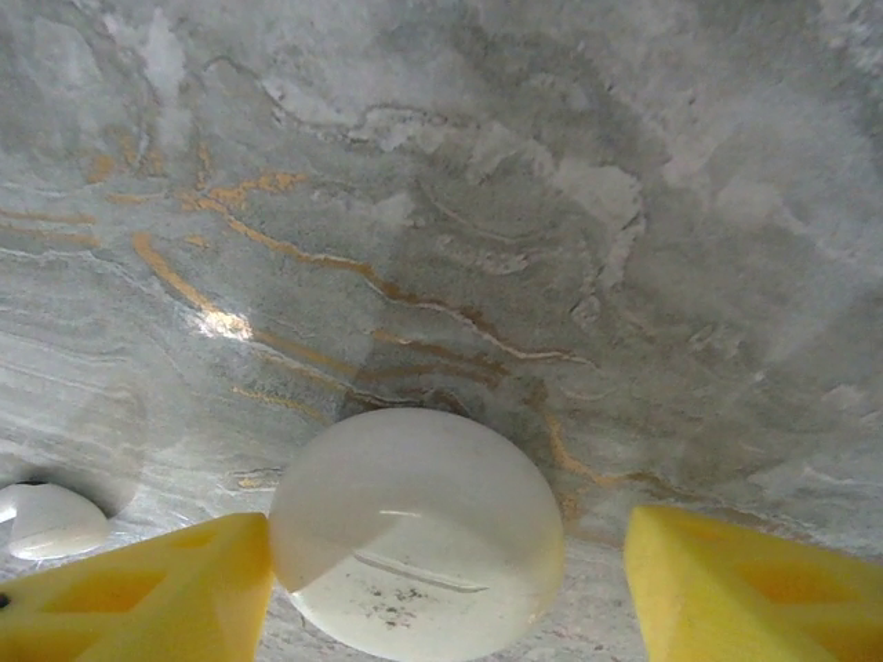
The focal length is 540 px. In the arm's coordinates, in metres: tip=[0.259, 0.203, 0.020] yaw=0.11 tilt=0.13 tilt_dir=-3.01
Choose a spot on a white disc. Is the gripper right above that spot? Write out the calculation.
White disc: at (414, 531)
Spot straight below the gripper: (449, 535)
Error right in the picture: about -0.004 m
Error up in the picture: about 0.012 m
Picture right, in the arm's axes = (cos(yaw), sin(yaw)) = (cos(0.11), sin(0.11)) = (0.994, 0.110)
Picture up, in the arm's axes = (-sin(yaw), cos(yaw)) = (-0.110, 0.994)
Move = error right * picture right + error up * picture up = -0.004 * (0.994, 0.110) + 0.012 * (-0.110, 0.994) = (-0.005, 0.011) m
Goal = tip + move = (0.259, 0.203) + (-0.005, 0.011) = (0.254, 0.214) m
Length of the move = sqrt((-0.005)^2 + 0.011^2) = 0.012 m
Lined up (within 0.02 m)? 0.012 < 0.02, so yes
